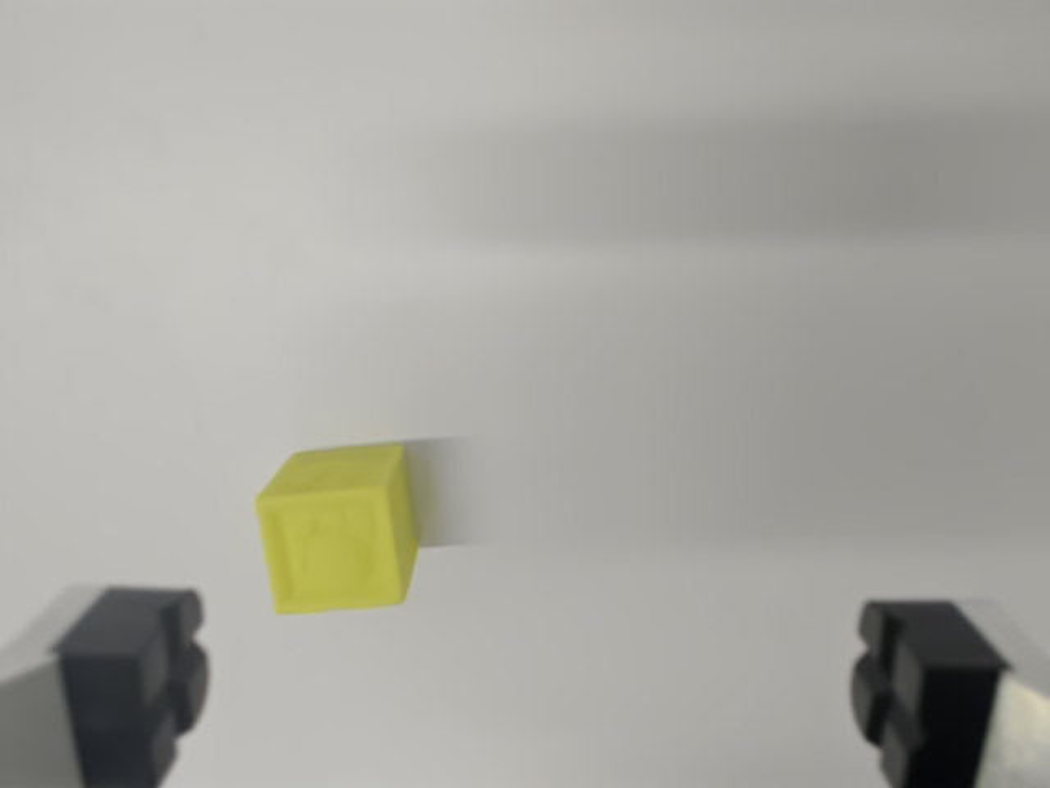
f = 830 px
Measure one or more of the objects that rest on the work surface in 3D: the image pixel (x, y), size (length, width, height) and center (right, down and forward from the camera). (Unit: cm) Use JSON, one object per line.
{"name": "yellow cube", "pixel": [338, 529], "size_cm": [5.8, 5.8, 4.9], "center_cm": [-8.0, 5.7, 37.4]}

